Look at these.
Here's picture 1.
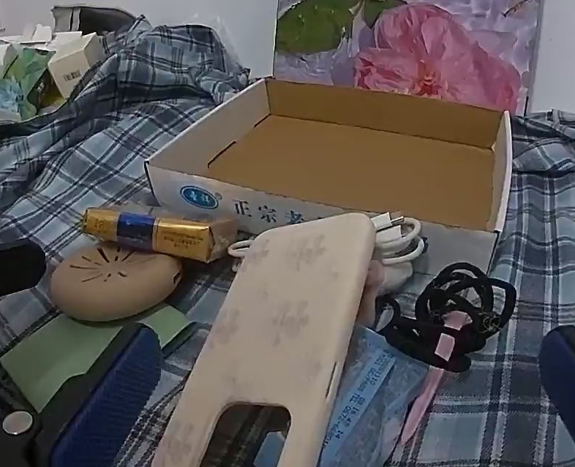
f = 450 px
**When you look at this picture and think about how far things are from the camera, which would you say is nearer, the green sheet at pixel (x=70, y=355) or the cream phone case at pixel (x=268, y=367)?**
the cream phone case

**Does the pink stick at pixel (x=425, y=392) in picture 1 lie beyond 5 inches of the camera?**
yes

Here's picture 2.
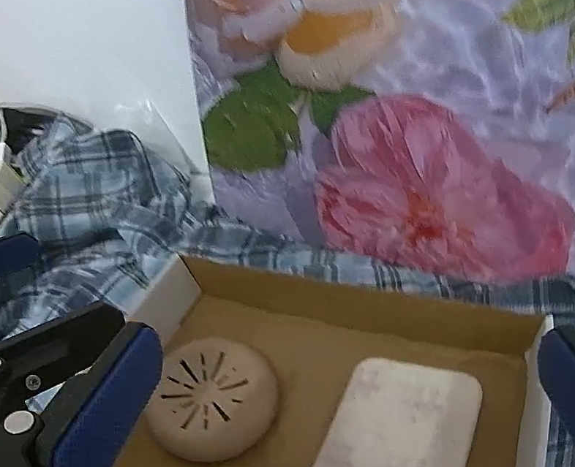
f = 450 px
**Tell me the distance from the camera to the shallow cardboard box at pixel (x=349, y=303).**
9.9 inches

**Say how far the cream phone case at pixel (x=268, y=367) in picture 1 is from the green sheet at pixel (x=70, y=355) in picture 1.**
4.4 inches

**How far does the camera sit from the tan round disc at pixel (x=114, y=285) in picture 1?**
8.6 inches

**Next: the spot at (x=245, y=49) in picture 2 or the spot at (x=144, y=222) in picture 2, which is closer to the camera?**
the spot at (x=245, y=49) in picture 2

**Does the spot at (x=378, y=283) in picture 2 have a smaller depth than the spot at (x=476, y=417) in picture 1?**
no

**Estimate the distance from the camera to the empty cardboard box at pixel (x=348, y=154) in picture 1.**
14.5 inches

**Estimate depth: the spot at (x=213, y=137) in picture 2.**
13.9 inches

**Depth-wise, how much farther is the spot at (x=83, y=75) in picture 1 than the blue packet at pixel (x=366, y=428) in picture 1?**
13.1 inches

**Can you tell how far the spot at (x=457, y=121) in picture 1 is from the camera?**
14.2 inches

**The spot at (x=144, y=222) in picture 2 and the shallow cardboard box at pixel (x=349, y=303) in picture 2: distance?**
7.7 inches

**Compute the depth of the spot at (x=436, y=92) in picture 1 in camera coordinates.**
16.3 inches

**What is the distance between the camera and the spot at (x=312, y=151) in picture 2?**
11.8 inches

